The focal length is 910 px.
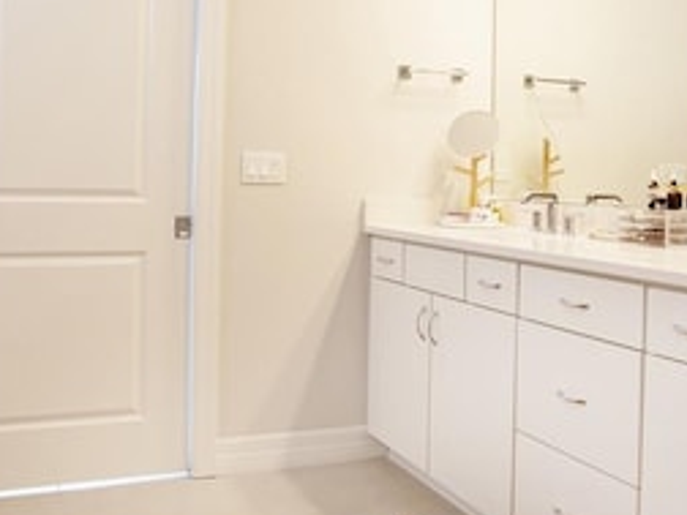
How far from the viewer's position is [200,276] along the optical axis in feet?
10.5

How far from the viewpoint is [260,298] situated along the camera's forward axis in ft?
10.9

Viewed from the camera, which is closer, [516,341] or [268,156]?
[516,341]

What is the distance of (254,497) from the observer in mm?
3070

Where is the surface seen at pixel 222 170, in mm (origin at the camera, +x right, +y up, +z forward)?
(-416, 309, 3213)

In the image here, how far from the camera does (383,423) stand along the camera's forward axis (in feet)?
10.8

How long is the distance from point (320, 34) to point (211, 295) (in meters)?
1.03

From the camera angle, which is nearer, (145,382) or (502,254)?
(502,254)

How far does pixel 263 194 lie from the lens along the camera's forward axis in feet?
10.8

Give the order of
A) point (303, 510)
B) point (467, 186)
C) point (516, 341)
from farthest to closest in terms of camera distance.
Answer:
point (467, 186) → point (303, 510) → point (516, 341)

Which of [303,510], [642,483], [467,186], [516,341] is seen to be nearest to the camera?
[642,483]

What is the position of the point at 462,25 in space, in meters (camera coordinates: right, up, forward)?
(0.47, 0.91, 3.52)

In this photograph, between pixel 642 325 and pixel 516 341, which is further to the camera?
pixel 516 341

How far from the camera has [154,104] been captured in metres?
3.16

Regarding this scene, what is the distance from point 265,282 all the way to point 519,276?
1.19 metres

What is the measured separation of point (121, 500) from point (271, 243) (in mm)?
988

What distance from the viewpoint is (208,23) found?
315 centimetres

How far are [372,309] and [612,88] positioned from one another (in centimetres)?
118

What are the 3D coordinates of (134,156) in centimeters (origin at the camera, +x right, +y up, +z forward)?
(-70, 35, 315)

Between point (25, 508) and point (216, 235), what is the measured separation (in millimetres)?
1053

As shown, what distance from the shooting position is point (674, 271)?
1.78 m

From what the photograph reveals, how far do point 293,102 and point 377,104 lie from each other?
1.09 ft

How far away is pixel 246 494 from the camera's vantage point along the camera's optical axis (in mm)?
3096
